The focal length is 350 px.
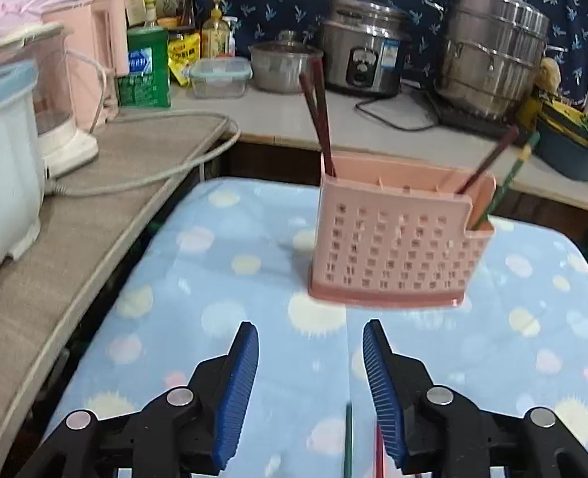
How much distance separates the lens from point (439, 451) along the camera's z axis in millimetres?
59

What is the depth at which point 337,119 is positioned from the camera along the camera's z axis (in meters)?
0.711

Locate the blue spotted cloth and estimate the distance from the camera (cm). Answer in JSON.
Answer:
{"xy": [205, 324], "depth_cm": 33.9}

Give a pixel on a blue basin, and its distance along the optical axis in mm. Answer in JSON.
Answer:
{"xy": [575, 147], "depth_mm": 601}

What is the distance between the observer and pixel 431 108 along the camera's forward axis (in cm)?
88.3

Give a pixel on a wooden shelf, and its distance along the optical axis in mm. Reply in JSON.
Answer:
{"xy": [39, 324], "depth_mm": 241}

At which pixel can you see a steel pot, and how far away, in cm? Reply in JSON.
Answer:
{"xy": [494, 55], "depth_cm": 61.5}

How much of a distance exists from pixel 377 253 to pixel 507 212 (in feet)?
2.048

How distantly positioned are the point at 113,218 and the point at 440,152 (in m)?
0.586

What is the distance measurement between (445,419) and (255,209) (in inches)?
17.74

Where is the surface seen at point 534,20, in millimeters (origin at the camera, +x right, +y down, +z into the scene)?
(543, -502, 546)

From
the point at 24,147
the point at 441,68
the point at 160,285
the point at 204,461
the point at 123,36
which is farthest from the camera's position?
the point at 441,68

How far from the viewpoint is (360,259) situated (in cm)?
33.7

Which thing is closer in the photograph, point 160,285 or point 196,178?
point 160,285

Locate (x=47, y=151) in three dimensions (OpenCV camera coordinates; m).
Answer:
(-0.363, -0.127, 0.412)

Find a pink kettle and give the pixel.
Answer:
(93,51)

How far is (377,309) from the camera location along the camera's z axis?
36.8cm

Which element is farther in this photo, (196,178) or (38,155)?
(196,178)

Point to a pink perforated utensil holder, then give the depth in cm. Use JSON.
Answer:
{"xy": [394, 241], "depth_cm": 32.2}

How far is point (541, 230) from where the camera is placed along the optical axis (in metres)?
0.517

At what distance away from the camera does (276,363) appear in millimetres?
311

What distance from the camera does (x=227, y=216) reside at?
0.479 m

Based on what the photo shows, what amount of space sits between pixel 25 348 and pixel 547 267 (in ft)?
2.135
